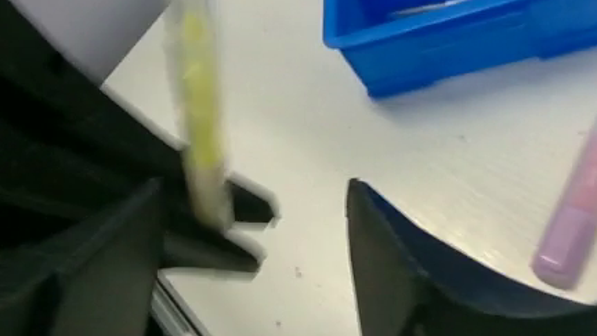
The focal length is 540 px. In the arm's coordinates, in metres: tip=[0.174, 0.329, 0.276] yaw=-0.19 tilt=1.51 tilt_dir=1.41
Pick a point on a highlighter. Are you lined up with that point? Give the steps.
Highlighter: pixel (194, 94)
Going straight down, the gripper lands at: (253, 194)
Error right in the image: about 0.015 m (measured in the arm's xy plane; from this camera angle, the point appears left of the landing spot)
Error up in the image: about -0.003 m
Image right, in the arm's axes = (cos(yaw), sin(yaw)) = (cos(-0.19), sin(-0.19)) = (0.982, -0.189)
Image up, in the arm's axes = (-sin(yaw), cos(yaw)) = (0.189, 0.982)
Move = error right * image right + error up * image up = 0.015 * (0.982, -0.189) + (-0.003) * (0.189, 0.982) = (0.014, -0.006) m
Goal = tip + move = (0.174, 0.329) + (0.014, -0.006) = (0.188, 0.323) m
Length of the move = sqrt(0.014^2 + (-0.006)^2) = 0.015 m
Lined up (within 0.02 m)? 0.015 < 0.02, so yes
